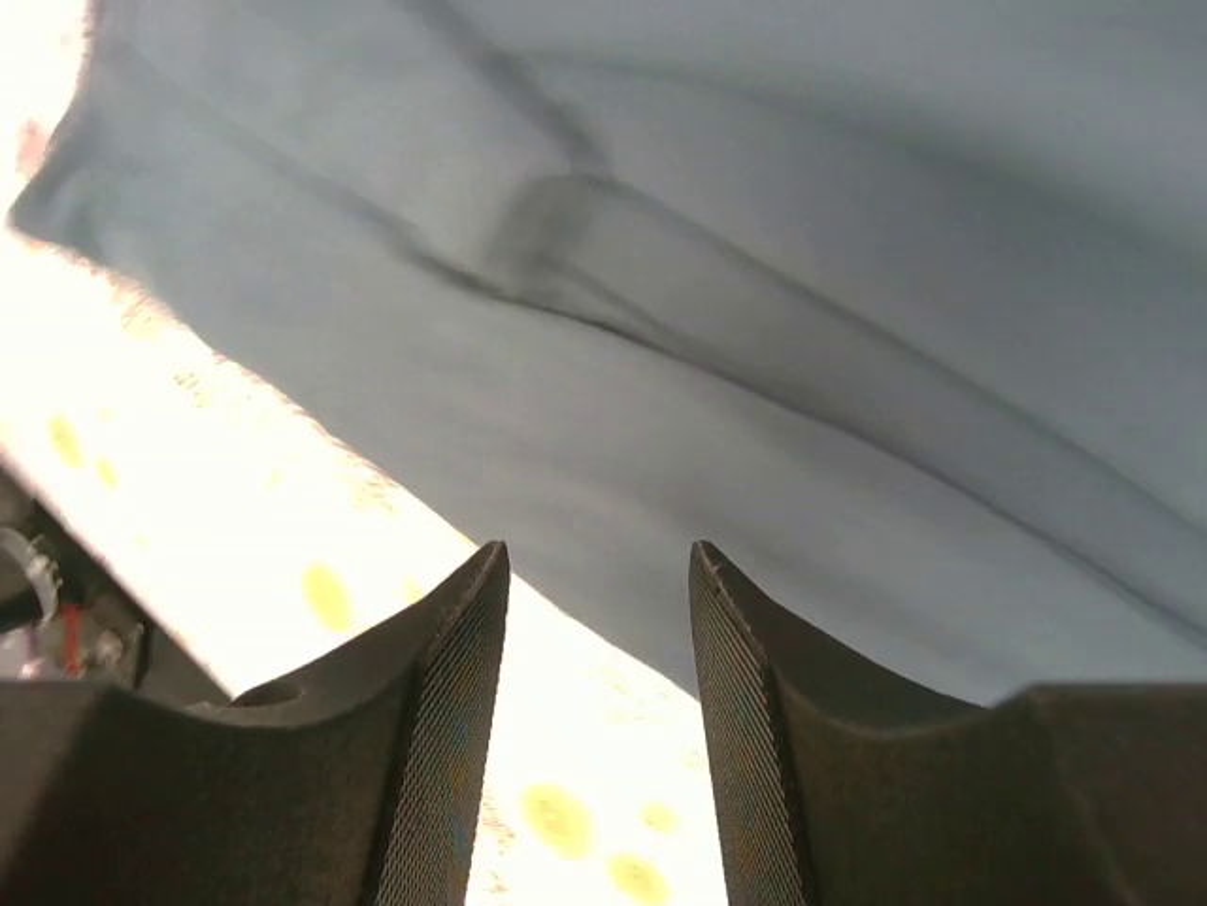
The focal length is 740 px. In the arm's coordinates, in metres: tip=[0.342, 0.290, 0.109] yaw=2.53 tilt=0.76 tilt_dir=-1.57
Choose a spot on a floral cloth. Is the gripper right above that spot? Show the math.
Floral cloth: at (157, 444)
Spot straight below the gripper: (747, 452)
Gap right in the picture ≈ -0.316 m
Gap up in the picture ≈ -0.036 m
Picture right, in the arm's axes = (cos(yaw), sin(yaw)) = (cos(2.53), sin(2.53)) = (-0.819, 0.574)
Picture up, in the arm's axes = (-sin(yaw), cos(yaw)) = (-0.574, -0.819)
Move = gap right * picture right + gap up * picture up = -0.316 * (-0.819, 0.574) + (-0.036) * (-0.574, -0.819) = (0.279, -0.152) m
Goal = tip + move = (0.342, 0.290) + (0.279, -0.152) = (0.621, 0.138) m
Length of the move = sqrt(0.279^2 + (-0.152)^2) = 0.318 m
Lined up (within 0.02 m)? 0.318 >= 0.02, so no
